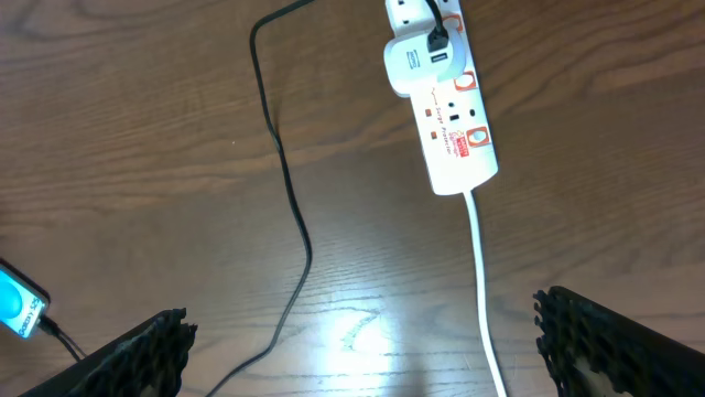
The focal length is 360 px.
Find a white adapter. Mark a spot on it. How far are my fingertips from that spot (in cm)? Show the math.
Where the fingertips would meet: pixel (348, 328), depth ≈ 9.5 cm
White adapter: pixel (432, 76), depth ≈ 30.7 cm
Ahead = object depth − fingertip depth = 30.7 − 9.5 = 21.2 cm
Right of the fingertips ≈ 7.2 cm
Down from the fingertips ≈ -13.8 cm
Distance = √(ahead² + right² + down²) = √(21.2² + 7.2² + (-13.8)²) = 26.3 cm
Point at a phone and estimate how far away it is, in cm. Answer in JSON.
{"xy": [23, 296], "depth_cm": 46.4}
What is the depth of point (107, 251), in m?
0.45
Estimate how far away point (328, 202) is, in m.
0.39
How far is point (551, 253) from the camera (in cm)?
36.1
